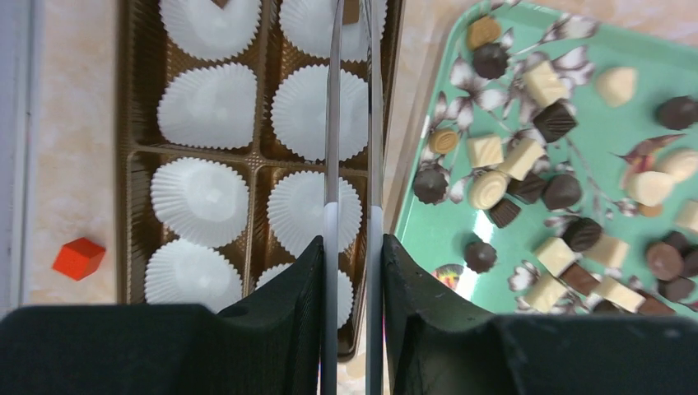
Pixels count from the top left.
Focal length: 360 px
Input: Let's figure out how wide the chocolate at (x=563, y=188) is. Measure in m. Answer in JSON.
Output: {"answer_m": 0.03}
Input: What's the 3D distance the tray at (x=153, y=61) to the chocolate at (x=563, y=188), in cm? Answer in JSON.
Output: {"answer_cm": 35}
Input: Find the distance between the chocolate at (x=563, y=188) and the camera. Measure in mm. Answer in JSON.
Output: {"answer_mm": 307}
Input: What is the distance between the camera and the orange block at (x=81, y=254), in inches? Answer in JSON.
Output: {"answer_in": 12}
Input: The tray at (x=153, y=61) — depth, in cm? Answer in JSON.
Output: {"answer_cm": 28}
